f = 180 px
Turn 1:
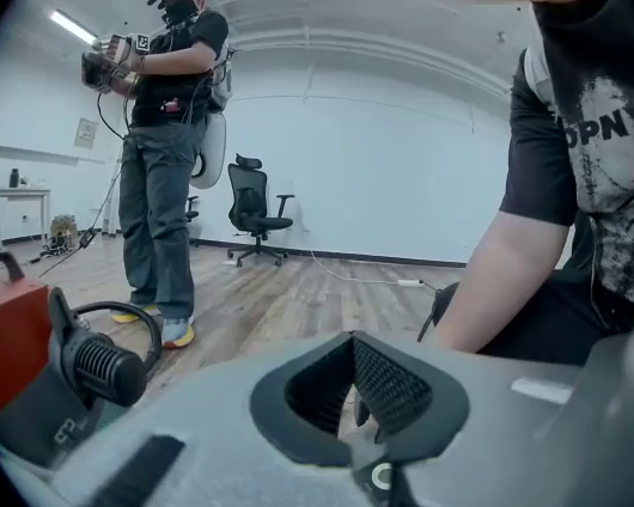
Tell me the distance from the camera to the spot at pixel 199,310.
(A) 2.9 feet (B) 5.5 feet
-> A
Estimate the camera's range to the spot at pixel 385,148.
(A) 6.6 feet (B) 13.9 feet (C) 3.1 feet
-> A
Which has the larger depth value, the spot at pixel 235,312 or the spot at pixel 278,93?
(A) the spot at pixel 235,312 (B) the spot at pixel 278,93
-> B
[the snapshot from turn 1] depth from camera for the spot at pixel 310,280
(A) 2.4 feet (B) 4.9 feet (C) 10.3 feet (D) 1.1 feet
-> B
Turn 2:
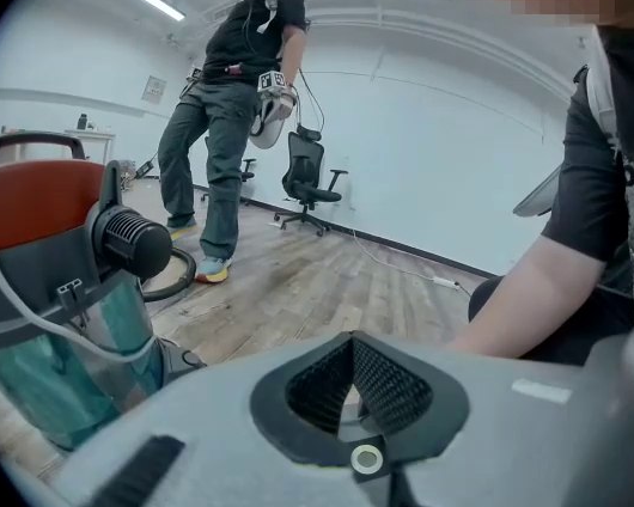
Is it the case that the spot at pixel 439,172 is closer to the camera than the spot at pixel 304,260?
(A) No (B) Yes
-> A
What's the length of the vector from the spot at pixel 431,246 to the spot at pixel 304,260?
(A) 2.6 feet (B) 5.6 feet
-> B
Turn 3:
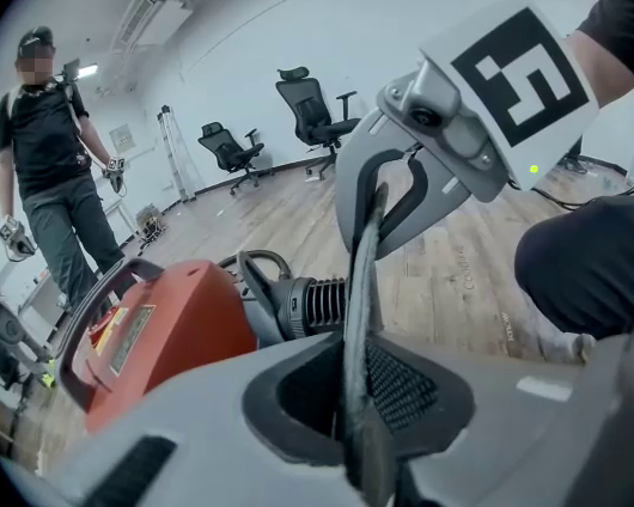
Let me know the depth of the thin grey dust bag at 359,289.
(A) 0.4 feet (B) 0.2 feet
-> A
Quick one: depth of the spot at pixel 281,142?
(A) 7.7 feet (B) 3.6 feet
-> A
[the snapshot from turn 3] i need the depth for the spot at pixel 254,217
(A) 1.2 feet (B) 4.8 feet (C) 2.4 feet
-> B
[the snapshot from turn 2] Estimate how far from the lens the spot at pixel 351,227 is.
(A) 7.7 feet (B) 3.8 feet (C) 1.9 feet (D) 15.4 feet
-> A
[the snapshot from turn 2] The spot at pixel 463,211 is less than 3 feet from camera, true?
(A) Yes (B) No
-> B
